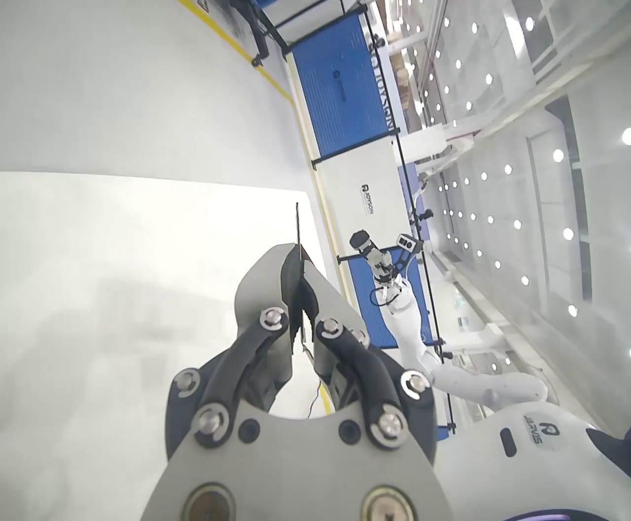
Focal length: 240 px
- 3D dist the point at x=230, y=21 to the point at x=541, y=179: 5.7 m
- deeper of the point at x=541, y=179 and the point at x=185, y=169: The point at x=541, y=179
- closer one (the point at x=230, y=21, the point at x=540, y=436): The point at x=540, y=436
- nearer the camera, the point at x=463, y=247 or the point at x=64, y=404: The point at x=64, y=404
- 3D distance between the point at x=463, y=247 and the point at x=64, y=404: 8.4 m
